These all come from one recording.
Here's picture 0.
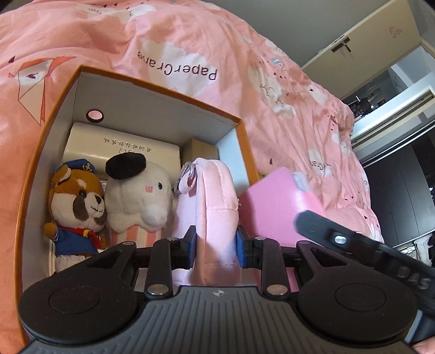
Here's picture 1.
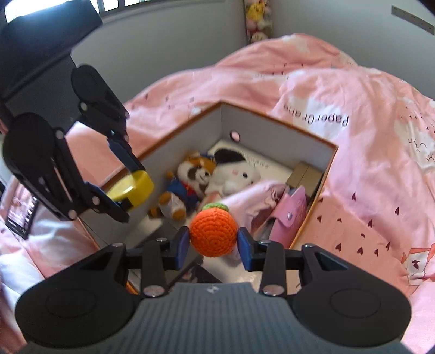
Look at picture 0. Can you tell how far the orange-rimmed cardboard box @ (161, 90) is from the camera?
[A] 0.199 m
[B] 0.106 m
[A]
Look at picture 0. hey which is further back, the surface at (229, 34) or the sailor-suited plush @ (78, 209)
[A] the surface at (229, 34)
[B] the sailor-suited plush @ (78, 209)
[A]
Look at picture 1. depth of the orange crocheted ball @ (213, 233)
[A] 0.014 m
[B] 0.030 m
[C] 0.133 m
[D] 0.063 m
[C]
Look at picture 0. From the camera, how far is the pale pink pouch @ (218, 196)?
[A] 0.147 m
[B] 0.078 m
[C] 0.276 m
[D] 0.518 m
[A]
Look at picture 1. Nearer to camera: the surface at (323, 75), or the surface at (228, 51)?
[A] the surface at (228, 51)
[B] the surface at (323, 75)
[B]
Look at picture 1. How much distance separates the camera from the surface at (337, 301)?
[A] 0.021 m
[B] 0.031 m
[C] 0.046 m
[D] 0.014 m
[C]
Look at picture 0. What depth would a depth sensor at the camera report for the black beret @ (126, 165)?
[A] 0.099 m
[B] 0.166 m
[B]
